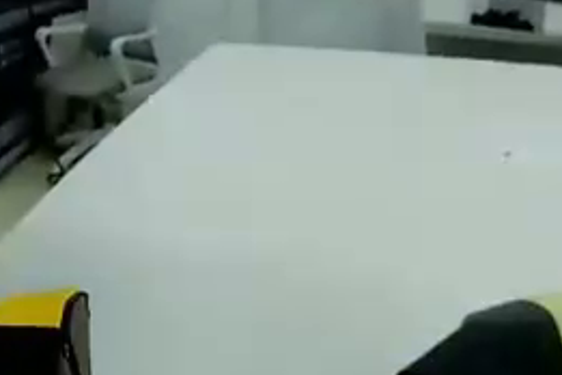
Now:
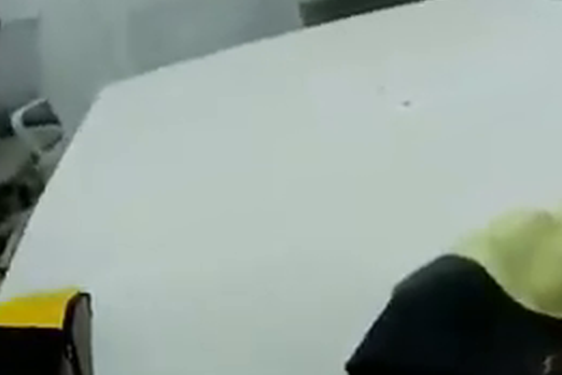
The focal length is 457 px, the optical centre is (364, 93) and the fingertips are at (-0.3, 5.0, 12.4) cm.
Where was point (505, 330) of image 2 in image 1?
out of view
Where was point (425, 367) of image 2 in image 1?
out of view
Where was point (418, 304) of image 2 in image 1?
[485, 339]
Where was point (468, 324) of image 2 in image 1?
[524, 374]
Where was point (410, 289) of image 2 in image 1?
[482, 322]
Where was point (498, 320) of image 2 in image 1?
out of view
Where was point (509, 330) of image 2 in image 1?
out of view
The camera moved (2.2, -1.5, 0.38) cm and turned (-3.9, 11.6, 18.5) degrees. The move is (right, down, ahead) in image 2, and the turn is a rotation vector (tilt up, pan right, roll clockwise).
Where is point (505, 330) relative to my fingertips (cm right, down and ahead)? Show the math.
Same point in image 1: out of view, so can't triangulate
Depth by eye: about 18.5 cm
Right of the camera: about 6.5 cm
Down from the camera: about 11.0 cm
From the fingertips = (right, down, depth) - fingertips = (6.5, 11.0, 18.5) - (-0.3, 5.0, 12.4) = (6.8, 6.0, 6.1) cm
Is that point where the fingertips would close? no
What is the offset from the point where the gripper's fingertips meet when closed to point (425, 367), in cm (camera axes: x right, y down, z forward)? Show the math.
Same point in image 1: out of view, so can't triangulate
Depth by eye: about 16.6 cm
Right of the camera: about 2.5 cm
Down from the camera: about 11.5 cm
From the fingertips = (right, down, depth) - fingertips = (2.5, 11.5, 16.6) - (-0.3, 5.0, 12.4) = (2.8, 6.5, 4.2) cm
Is that point where the fingertips would close? no
